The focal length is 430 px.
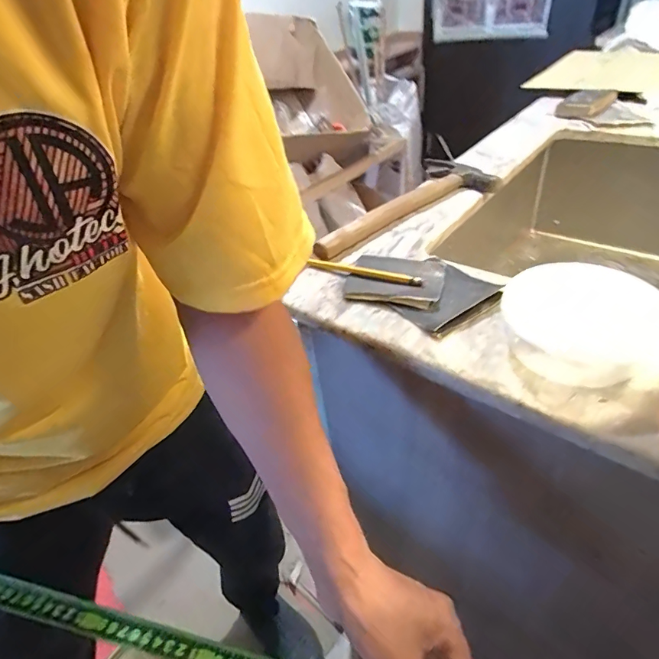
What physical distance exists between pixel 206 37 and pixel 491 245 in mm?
846

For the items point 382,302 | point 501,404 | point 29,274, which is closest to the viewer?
point 29,274

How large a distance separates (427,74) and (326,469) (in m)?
2.542

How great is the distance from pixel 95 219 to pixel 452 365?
0.270 meters

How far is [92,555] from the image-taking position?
1.999 ft

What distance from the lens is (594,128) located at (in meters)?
0.731

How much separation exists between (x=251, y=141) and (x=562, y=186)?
789mm

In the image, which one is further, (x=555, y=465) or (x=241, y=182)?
(x=555, y=465)

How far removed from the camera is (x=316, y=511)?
1.000ft

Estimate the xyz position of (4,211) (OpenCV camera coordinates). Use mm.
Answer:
(-134, -49, 177)

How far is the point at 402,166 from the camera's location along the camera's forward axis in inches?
74.49

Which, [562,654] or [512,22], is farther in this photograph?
[512,22]

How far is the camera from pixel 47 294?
0.712 ft

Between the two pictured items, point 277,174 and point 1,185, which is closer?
point 1,185

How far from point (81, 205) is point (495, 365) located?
0.983 ft

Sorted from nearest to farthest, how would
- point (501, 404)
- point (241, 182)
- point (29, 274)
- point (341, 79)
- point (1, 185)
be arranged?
point (1, 185) → point (29, 274) → point (241, 182) → point (501, 404) → point (341, 79)

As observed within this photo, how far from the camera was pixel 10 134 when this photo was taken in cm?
16.5

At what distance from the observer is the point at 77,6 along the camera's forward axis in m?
0.157

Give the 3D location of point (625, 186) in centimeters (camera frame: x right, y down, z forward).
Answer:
(52.0, -25.0, 75.3)

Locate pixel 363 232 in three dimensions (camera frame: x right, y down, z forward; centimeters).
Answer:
(4.2, -12.0, 53.2)

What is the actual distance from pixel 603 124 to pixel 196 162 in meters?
0.773

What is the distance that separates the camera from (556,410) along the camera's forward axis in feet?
0.990

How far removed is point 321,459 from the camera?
0.317 m
